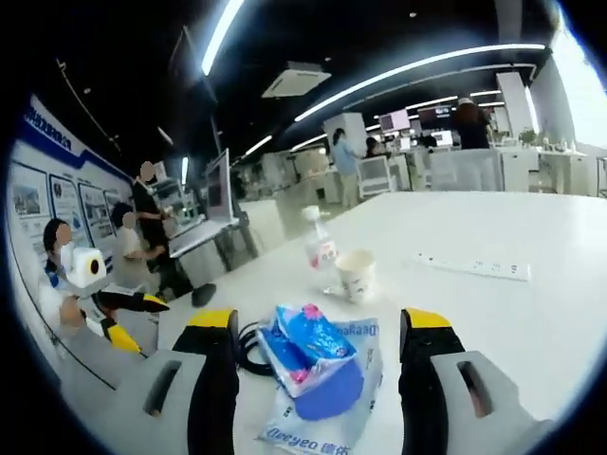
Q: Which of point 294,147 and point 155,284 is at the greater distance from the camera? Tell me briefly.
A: Probably point 294,147.
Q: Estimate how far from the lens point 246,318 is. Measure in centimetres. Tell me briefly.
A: About 37 centimeters.
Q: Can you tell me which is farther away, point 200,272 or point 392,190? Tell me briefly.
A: That's point 392,190.
